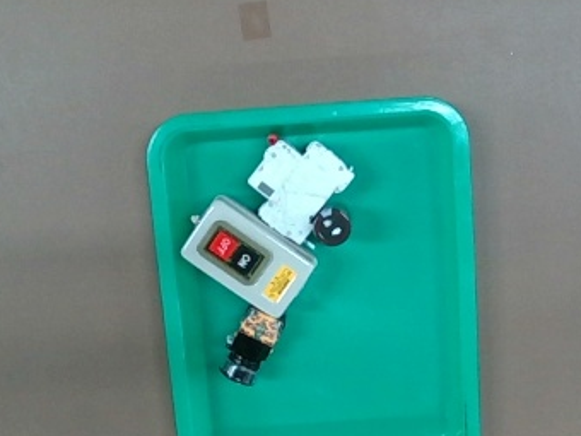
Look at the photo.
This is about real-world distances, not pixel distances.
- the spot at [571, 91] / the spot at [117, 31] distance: 385 millimeters
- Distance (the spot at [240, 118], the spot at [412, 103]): 141 millimeters
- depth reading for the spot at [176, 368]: 570 millimeters
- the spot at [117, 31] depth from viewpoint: 564 millimeters
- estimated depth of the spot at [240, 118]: 548 millimeters
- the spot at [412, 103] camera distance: 537 millimeters
